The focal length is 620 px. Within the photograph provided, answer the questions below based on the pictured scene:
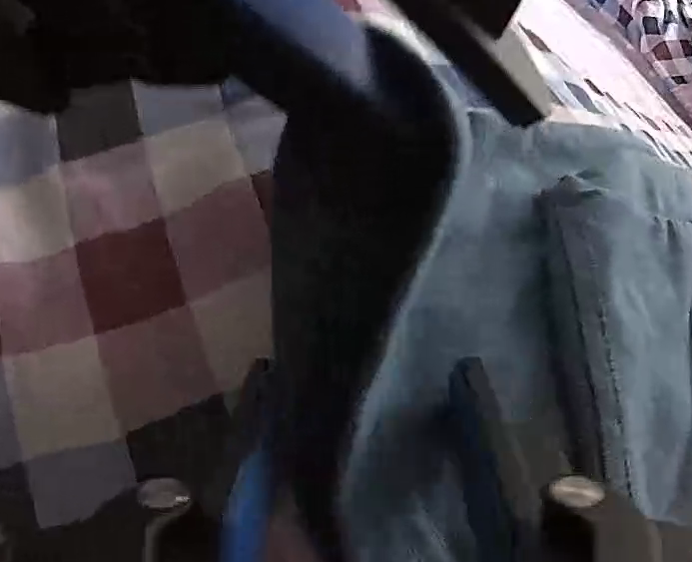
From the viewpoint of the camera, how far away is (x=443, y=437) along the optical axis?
125 mm

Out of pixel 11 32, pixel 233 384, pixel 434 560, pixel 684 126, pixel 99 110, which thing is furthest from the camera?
pixel 684 126

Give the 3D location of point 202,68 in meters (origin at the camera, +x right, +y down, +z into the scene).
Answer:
(-0.022, -0.031, 0.086)

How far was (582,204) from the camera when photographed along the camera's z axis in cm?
16.7

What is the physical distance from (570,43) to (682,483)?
438 mm

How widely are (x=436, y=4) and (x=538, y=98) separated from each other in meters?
0.026

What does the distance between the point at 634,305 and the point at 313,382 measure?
9.2 cm

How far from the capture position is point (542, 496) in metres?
0.083

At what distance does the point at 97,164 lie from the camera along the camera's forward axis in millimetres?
151

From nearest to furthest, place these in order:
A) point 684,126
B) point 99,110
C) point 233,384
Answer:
point 233,384, point 99,110, point 684,126

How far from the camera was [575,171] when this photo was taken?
190mm

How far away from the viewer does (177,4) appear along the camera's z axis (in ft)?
0.248

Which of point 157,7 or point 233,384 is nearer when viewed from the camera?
point 157,7

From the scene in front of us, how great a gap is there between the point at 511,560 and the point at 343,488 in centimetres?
4.4

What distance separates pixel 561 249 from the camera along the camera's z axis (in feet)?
0.521

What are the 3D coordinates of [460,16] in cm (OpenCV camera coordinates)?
(1.5, -3.5, 7.6)

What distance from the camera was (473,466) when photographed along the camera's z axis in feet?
0.333

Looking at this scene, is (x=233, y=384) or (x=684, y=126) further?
(x=684, y=126)

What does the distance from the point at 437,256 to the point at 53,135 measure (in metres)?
0.108

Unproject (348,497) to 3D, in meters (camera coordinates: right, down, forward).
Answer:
(0.000, 0.042, 0.114)

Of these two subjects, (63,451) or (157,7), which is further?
(63,451)

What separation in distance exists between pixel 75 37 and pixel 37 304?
0.249 feet

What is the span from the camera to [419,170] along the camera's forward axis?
0.315 ft
